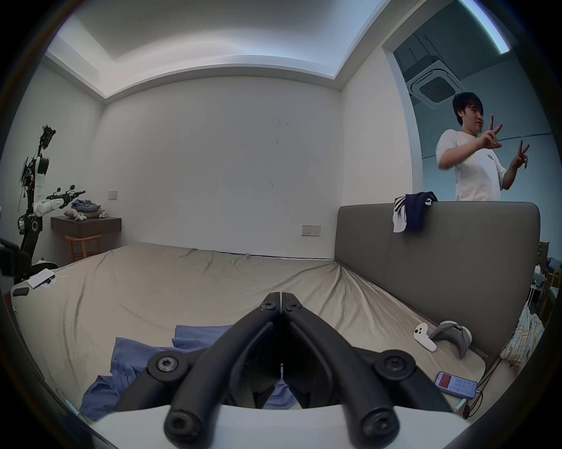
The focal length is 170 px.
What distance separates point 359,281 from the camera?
95.2 centimetres

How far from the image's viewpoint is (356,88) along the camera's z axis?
111.0cm

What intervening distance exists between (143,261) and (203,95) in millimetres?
1651

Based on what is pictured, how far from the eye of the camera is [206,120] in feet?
4.246

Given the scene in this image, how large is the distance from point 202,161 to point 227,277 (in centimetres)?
106.1

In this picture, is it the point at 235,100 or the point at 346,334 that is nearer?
the point at 346,334

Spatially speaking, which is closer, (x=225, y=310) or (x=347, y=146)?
(x=225, y=310)

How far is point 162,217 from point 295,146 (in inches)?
56.20

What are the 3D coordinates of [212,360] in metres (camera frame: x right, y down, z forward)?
(-0.026, 0.051, 0.045)

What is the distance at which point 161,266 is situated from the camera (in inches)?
33.90

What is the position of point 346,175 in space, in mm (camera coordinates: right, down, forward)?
(613, -460, 1437)

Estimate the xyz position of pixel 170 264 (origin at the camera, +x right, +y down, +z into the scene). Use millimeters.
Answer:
(-745, 266, 937)

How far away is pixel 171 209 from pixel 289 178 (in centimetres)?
113.4

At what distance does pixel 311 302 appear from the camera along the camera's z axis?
2.293ft

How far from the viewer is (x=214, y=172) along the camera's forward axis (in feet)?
4.446

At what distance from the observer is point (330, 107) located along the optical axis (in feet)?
4.681

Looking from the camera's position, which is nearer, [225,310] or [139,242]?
[225,310]

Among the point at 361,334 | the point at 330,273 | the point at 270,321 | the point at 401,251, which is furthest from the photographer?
the point at 330,273

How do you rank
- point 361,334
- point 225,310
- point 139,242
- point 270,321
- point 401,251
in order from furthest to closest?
point 139,242 > point 401,251 > point 225,310 > point 361,334 > point 270,321

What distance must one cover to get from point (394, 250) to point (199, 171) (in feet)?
5.182

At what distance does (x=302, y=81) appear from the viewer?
1354 mm

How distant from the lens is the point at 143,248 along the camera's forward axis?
1.112 metres

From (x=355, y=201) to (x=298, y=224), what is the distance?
538mm
